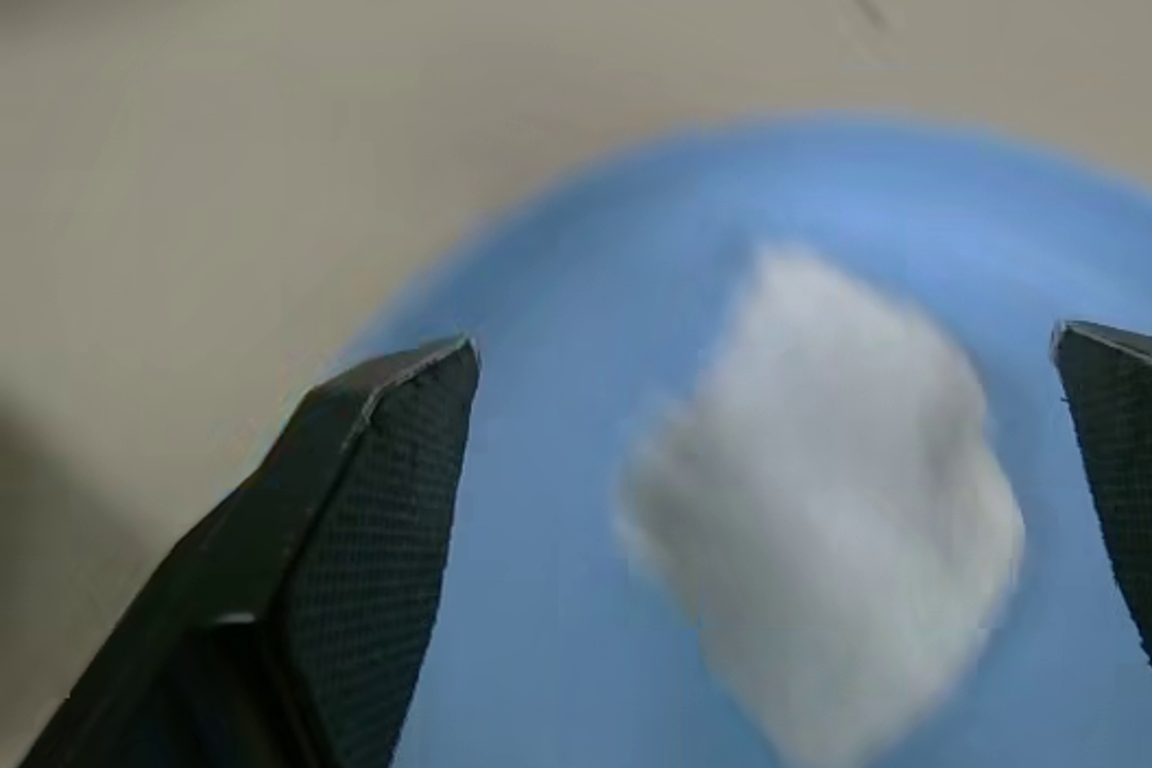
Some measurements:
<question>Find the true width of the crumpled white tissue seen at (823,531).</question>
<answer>About 0.058 metres.</answer>
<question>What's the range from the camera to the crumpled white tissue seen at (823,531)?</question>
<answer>About 0.124 metres.</answer>
